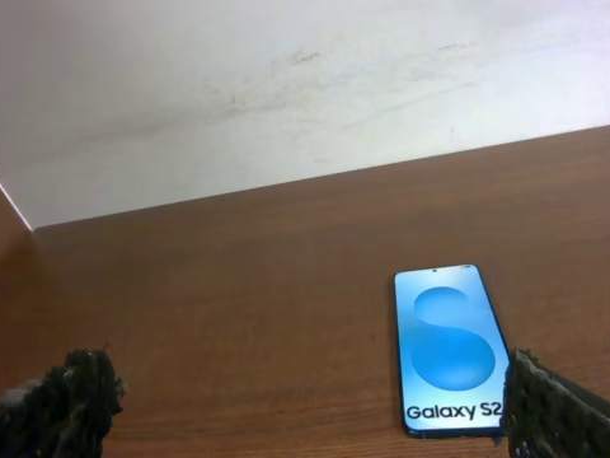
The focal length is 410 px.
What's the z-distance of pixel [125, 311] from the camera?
440 mm
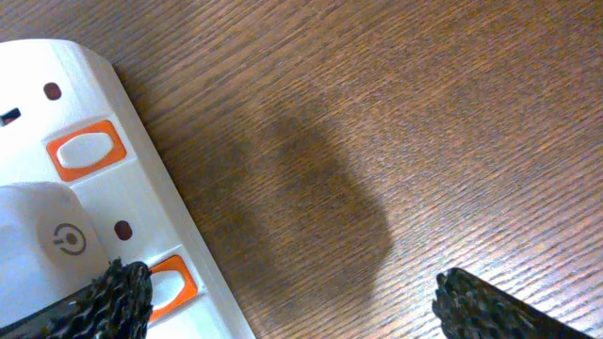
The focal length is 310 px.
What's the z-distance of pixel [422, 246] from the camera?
120 mm
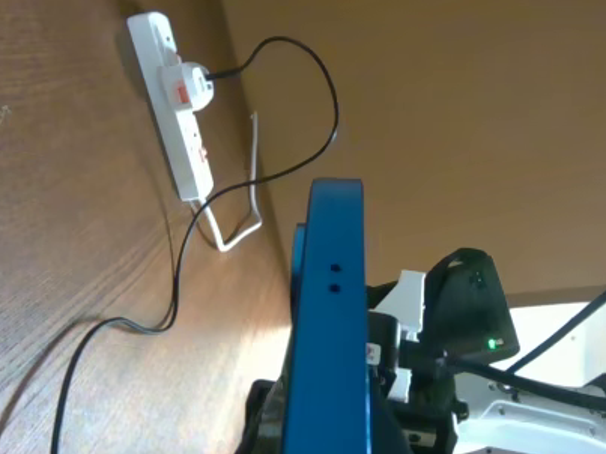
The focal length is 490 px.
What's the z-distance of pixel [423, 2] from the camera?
796 mm
